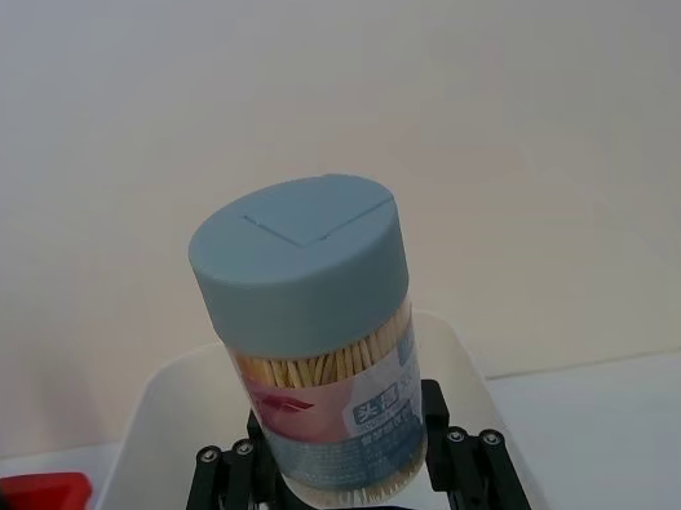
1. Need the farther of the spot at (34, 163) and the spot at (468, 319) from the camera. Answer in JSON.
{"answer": "spot at (468, 319)"}
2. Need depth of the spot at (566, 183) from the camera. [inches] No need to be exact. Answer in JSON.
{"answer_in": 13}
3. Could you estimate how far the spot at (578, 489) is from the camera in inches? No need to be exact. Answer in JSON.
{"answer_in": 13}
